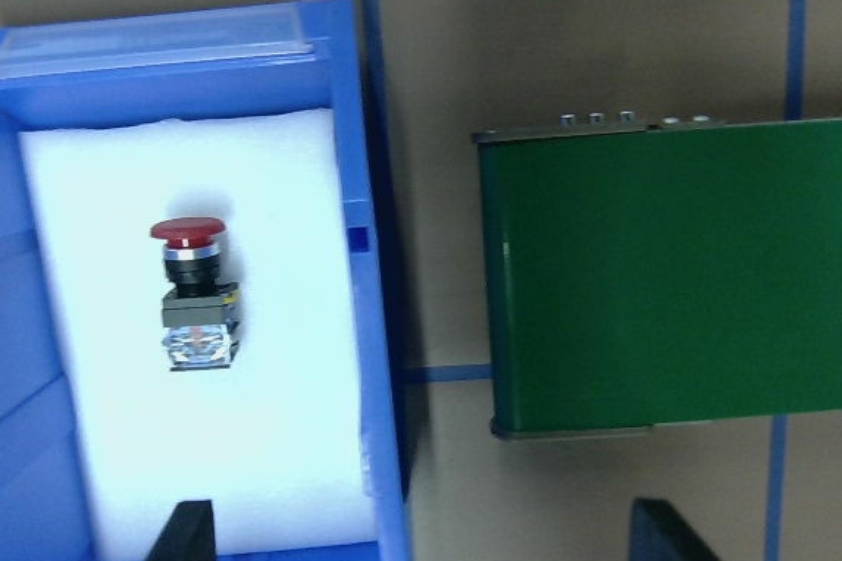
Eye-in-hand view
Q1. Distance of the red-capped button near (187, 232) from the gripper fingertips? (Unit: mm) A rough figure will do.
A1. 223 mm.

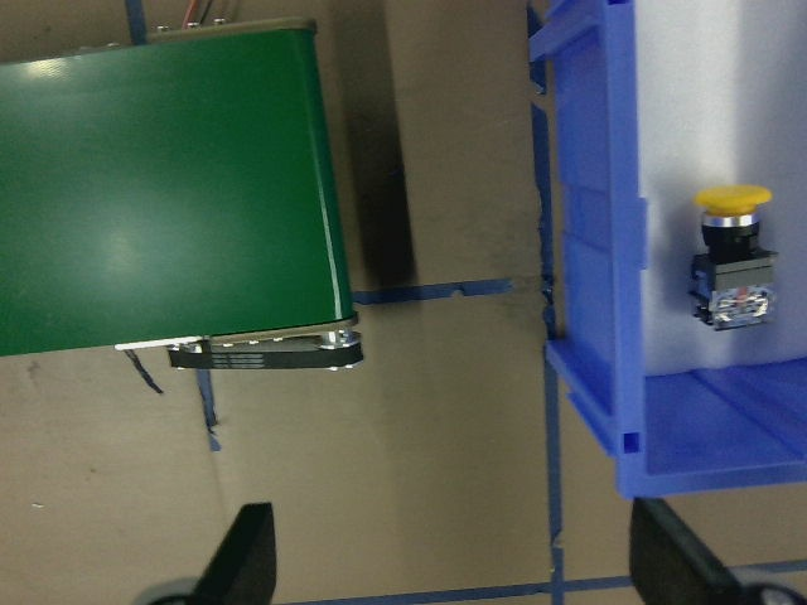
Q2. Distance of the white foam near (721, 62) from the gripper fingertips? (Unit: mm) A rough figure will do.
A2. 308 mm.

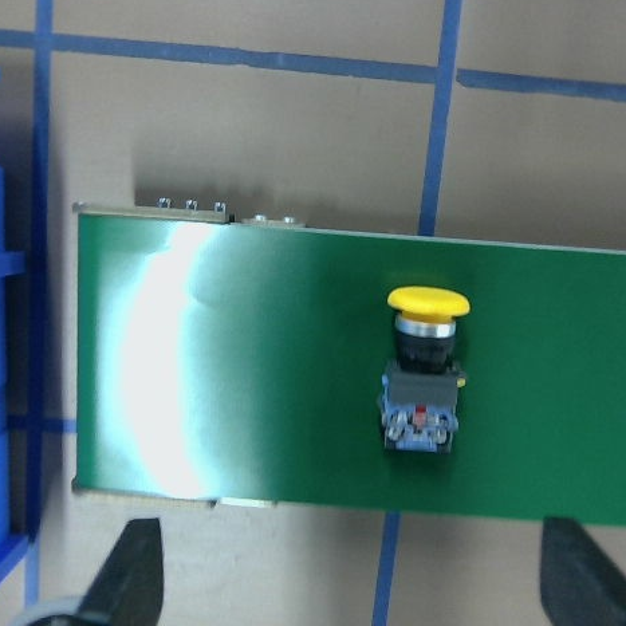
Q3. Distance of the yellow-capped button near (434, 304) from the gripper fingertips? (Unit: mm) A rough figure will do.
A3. 167 mm.

